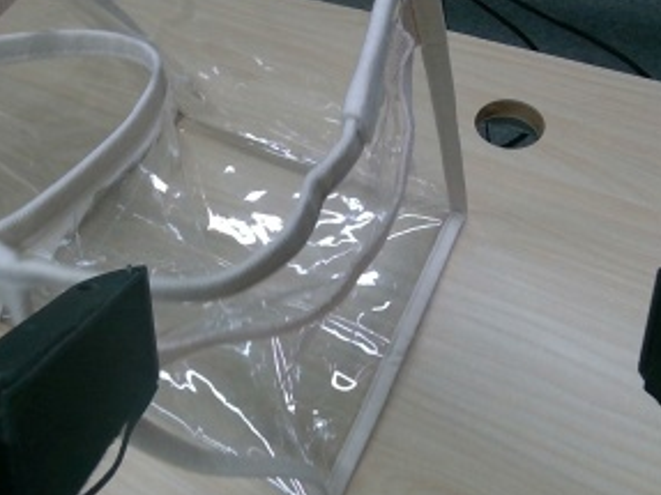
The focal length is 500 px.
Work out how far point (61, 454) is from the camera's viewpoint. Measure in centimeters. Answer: 6.2 cm.
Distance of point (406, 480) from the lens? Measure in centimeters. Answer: 25.0 cm.
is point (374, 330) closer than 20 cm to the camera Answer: No.
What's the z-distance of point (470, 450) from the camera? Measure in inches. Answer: 9.9 in.
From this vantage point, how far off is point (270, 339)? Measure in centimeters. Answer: 29.7 cm.
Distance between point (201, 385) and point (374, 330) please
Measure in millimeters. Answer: 103 mm.
